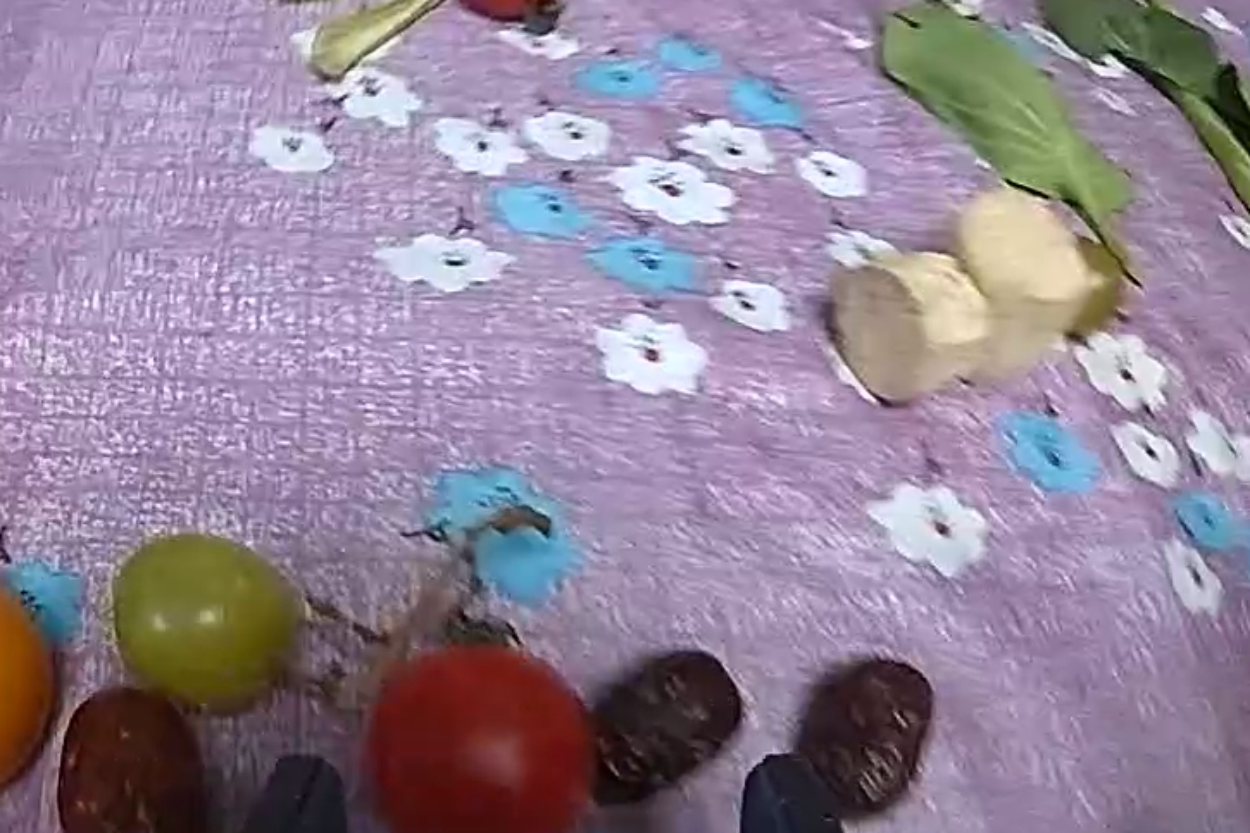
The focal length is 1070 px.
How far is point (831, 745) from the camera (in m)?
0.162
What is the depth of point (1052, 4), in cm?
35.8
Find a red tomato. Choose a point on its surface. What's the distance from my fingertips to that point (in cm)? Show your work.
Where the fingertips would meet: pixel (537, 787), depth ~ 13.1 cm
Red tomato: pixel (480, 761), depth ~ 13.7 cm
Ahead = object depth - fingertip depth = 13.7 - 13.1 = 0.6 cm
Right of the fingertips ~ -0.8 cm
Down from the fingertips ~ -0.2 cm
Straight-line distance = sqrt(ahead**2 + right**2 + down**2) = sqrt(0.6**2 + (-0.8)**2 + (-0.2)**2) = 1.0 cm
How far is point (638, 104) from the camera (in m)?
0.262
